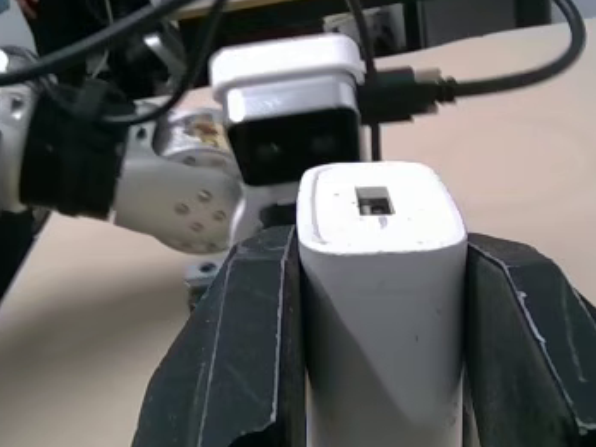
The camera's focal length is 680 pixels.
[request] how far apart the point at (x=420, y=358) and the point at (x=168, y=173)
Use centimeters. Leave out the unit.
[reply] 22.6
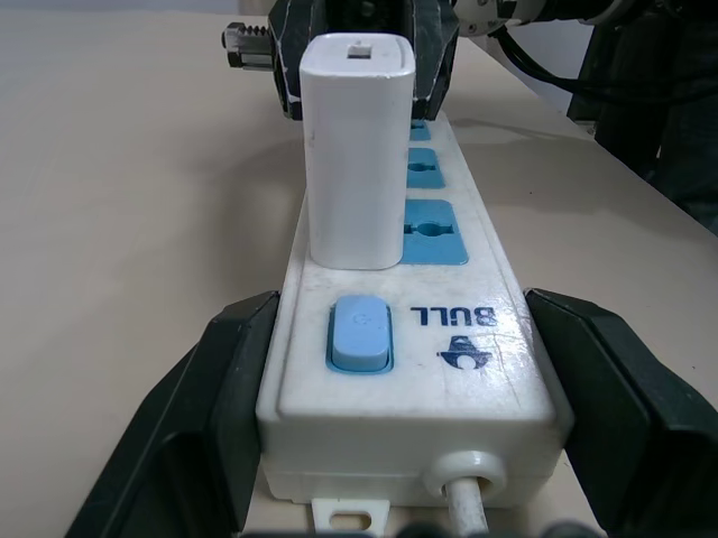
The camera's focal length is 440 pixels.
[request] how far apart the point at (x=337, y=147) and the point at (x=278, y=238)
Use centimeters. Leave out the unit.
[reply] 8.7
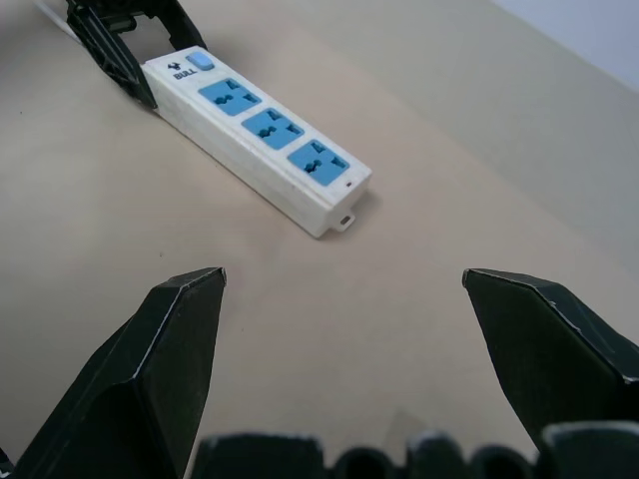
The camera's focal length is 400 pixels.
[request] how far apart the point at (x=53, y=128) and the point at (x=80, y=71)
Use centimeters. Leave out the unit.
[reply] 6.3
